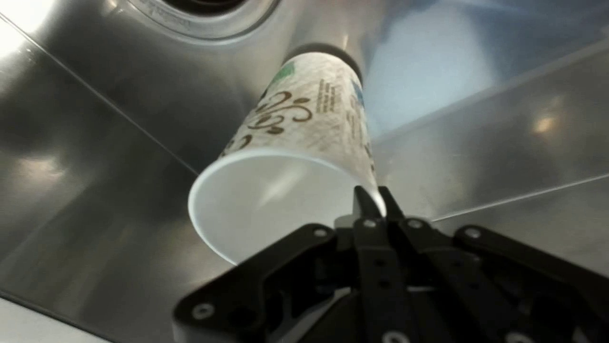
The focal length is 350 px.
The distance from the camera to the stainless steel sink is 0.242 m.
